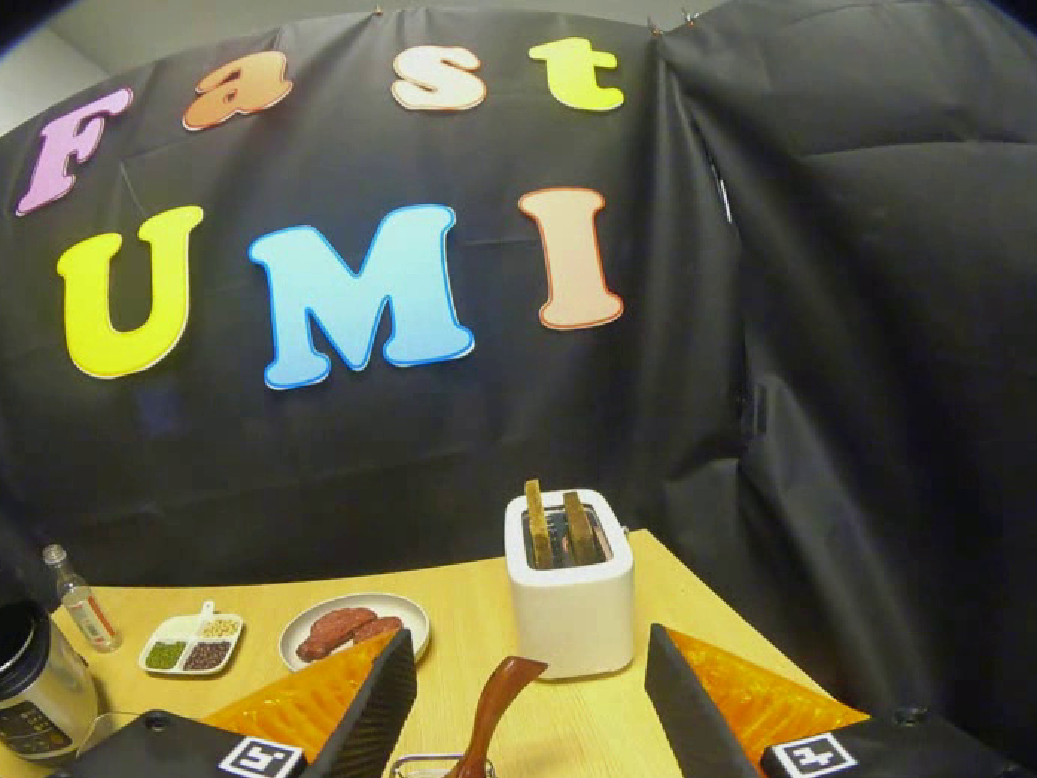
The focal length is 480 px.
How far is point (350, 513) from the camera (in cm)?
75.6
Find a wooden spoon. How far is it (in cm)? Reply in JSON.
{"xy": [477, 757], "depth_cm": 24.1}
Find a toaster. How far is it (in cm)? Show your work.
Location: (568, 601)
Endpoints: (509, 587), (634, 573)
Apparent size = √((634 − 509)² + (587 − 573)²) = 126 px
Actual size ≈ 11.5 cm
Distance = focal length × actual size ÷ apparent size = 480 × 11.5 ÷ 126 = 43.8 cm
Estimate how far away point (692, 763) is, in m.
0.087
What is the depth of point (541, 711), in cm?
40.2
